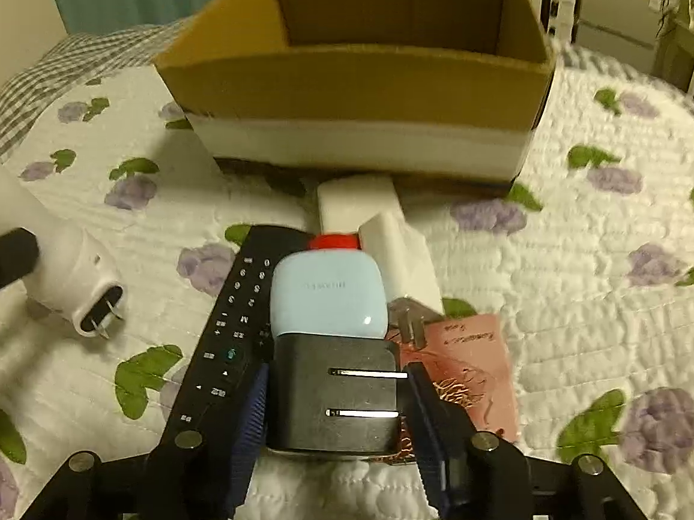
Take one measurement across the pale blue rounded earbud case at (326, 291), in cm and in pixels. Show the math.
Real size ≈ 4.7 cm
Edge pixels: (270, 291), (384, 293)
Size in pixels = √((384 − 270)² + (293 − 291)²) = 114 px
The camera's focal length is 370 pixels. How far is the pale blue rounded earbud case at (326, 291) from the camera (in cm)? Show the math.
Depth = focal length × real size ÷ size in pixels = 370 × 4.7 ÷ 114 = 15.3 cm
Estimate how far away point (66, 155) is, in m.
0.290
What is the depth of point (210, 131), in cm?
21.7
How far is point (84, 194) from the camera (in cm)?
25.9
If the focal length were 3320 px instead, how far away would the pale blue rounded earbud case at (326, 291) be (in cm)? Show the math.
Depth = focal length × real size ÷ size in pixels = 3320 × 4.7 ÷ 114 = 136.9 cm
